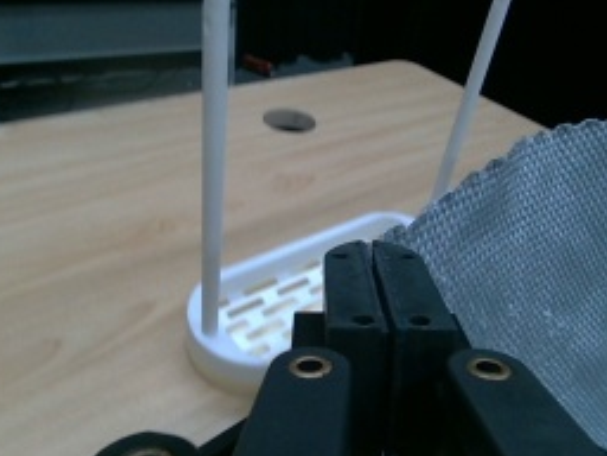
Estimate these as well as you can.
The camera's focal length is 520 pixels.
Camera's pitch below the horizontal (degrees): 36
